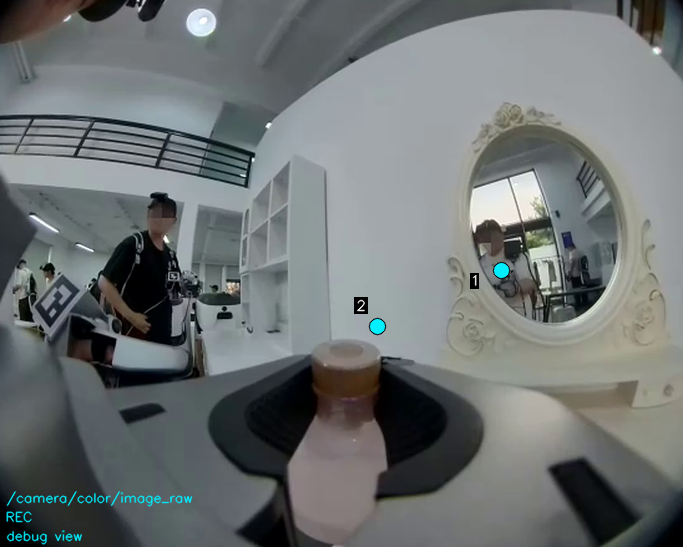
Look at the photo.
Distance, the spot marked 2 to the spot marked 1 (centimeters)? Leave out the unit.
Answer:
53.1
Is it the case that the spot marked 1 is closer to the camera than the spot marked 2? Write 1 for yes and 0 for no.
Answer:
1
